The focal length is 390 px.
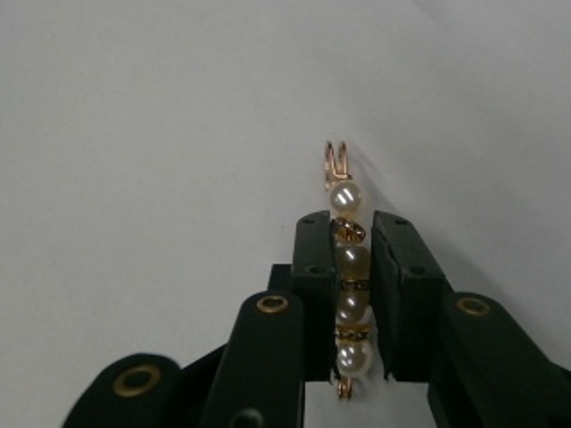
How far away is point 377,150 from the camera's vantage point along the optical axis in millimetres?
123

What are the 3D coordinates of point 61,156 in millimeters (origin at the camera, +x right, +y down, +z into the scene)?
(-84, -22, 152)

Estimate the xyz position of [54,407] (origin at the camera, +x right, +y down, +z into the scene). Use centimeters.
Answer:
(-7.4, 6.2, 12.8)

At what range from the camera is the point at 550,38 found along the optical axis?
118mm

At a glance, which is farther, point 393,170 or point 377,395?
point 393,170

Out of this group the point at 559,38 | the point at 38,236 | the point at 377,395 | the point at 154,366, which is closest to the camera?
the point at 154,366

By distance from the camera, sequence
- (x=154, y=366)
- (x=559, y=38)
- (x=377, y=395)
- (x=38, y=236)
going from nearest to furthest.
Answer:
(x=154, y=366) → (x=377, y=395) → (x=559, y=38) → (x=38, y=236)

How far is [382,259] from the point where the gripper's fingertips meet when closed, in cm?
2.9

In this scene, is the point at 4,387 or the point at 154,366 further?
the point at 4,387

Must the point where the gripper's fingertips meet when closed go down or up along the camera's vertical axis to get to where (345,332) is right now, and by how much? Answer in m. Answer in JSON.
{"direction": "down", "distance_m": 0.019}

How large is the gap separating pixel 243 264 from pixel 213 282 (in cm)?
1.1

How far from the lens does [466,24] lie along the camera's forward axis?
0.413ft

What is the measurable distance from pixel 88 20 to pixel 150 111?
57 millimetres

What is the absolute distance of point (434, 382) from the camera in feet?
0.23

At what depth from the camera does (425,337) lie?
71 millimetres

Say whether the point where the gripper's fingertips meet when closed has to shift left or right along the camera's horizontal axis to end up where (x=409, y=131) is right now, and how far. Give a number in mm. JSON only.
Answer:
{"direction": "right", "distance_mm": 23}

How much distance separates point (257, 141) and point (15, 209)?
96 mm

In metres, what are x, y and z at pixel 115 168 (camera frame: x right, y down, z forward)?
(-0.062, -0.017, 0.145)

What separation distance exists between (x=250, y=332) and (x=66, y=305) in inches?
3.94

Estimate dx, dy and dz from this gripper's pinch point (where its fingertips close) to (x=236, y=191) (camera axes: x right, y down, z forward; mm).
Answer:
(-33, -16, 19)

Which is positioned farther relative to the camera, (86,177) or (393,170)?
(86,177)

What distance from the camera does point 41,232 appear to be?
145 millimetres

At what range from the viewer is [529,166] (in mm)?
110

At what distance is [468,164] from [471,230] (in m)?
0.02

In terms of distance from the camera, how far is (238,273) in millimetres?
124

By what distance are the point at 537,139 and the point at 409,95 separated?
0.04 m

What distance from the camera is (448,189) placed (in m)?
0.11
